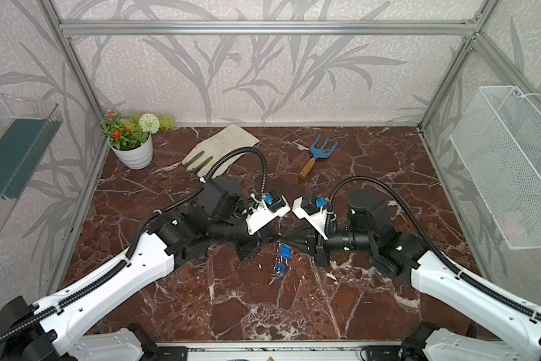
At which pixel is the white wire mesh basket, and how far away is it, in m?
(540, 191), 0.640 m
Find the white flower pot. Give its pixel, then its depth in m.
(139, 157), 1.059 m
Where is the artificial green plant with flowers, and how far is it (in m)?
(128, 131), 0.997 m
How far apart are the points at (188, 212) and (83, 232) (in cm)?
55.0
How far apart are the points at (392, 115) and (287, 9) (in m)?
0.594
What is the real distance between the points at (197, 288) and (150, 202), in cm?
31.2
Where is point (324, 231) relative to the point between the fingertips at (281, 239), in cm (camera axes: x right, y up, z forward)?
7.4, 3.5, -8.2
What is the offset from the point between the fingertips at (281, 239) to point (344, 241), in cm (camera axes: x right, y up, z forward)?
11.5, 1.5, -7.6
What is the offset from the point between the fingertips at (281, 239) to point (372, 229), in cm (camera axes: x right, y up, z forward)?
15.2, 4.9, -12.3
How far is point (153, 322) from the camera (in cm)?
81.7
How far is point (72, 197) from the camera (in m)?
1.078
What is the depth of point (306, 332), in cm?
79.9
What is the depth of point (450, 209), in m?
1.024
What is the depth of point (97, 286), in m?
0.446
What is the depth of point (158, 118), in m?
1.055
